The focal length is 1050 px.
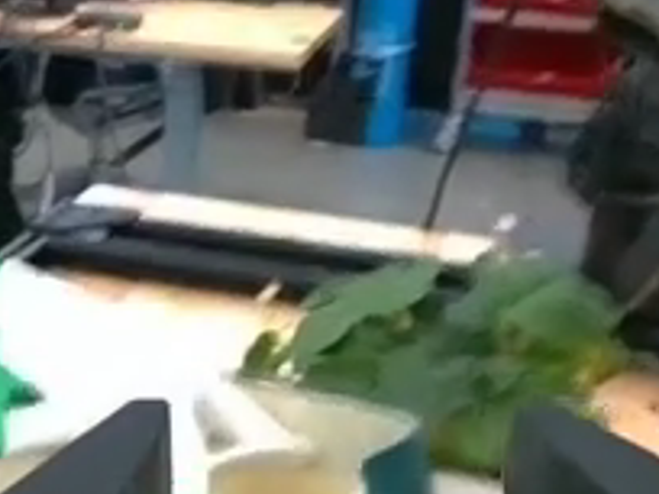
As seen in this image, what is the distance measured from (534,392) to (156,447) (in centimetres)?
25.6

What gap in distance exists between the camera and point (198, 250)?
2.253ft

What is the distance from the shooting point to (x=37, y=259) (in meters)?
0.663

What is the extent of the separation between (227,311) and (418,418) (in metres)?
0.318

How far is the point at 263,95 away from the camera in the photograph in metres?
2.954

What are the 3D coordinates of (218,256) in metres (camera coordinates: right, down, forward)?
(-0.074, 0.007, 0.676)

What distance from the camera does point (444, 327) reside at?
0.349 m

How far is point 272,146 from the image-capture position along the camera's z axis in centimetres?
295.4

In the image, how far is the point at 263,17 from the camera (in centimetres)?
234.1

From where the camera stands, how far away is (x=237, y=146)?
2.930 meters

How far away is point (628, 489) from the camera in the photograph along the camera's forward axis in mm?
83

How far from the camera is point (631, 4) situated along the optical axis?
0.313 metres

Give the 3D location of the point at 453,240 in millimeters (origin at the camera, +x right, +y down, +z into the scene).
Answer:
(91, -4, 791)

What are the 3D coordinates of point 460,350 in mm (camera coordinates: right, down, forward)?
(42, 34, 344)
